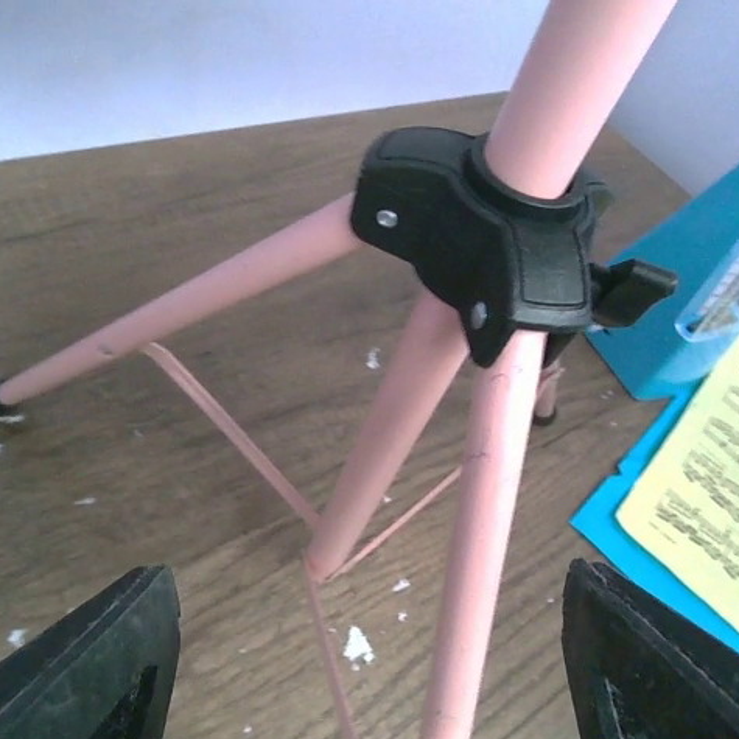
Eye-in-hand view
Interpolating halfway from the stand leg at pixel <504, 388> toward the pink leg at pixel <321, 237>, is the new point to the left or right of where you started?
left

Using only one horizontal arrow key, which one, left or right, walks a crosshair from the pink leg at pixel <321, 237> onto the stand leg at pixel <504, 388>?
right

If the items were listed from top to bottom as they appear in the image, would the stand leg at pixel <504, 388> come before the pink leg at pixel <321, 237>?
no

